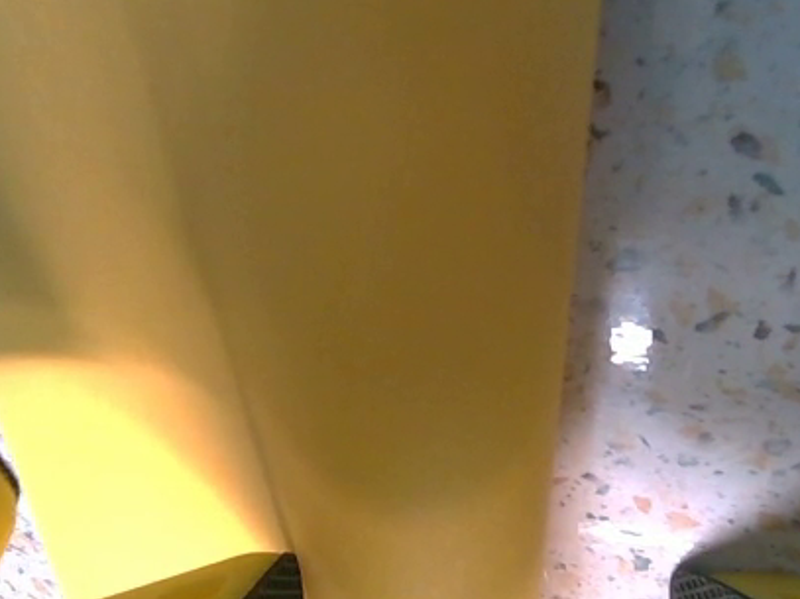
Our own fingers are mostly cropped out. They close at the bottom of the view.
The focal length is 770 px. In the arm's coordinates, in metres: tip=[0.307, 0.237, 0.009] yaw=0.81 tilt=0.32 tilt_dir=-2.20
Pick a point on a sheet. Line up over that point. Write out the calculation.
Sheet: pixel (356, 218)
Spot straight below the gripper: (508, 583)
Gap right in the picture ≈ -0.014 m
Gap up in the picture ≈ 0.047 m
Picture right, in the arm's axes = (cos(yaw), sin(yaw)) = (cos(0.81), sin(0.81)) = (0.689, 0.724)
Picture up, in the arm's axes = (-sin(yaw), cos(yaw)) = (-0.724, 0.689)
Move = gap right · picture right + gap up · picture up = -0.014 · (0.689, 0.724) + 0.047 · (-0.724, 0.689) = (-0.044, 0.022) m
New position = tip + move = (0.307, 0.237) + (-0.044, 0.022) = (0.263, 0.259) m
Distance to move = √((-0.044)² + 0.022²) = 0.049 m
Already lined up (within 0.02 m)? 0.049 ≥ 0.02, so no
